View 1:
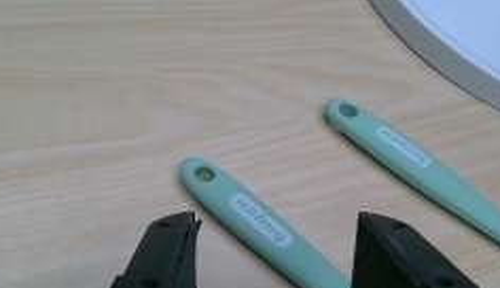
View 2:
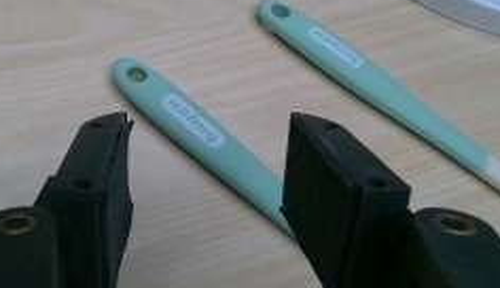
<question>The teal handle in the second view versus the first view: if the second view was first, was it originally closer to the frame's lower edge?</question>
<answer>no</answer>
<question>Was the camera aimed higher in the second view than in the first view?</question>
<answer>no</answer>
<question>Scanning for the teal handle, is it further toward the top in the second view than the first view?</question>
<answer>yes</answer>
